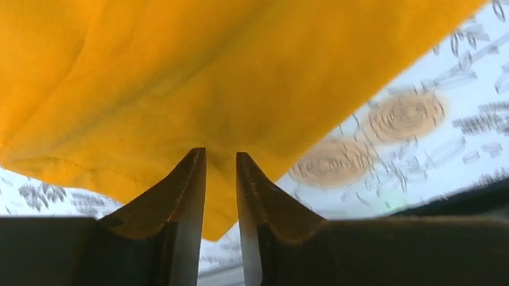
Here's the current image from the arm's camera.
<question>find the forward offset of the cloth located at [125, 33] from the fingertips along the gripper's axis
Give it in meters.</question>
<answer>0.02 meters</answer>
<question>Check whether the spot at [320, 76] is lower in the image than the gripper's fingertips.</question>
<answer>no</answer>
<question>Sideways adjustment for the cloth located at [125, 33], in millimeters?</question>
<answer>34 millimeters to the left</answer>
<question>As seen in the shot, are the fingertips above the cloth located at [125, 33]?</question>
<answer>no</answer>
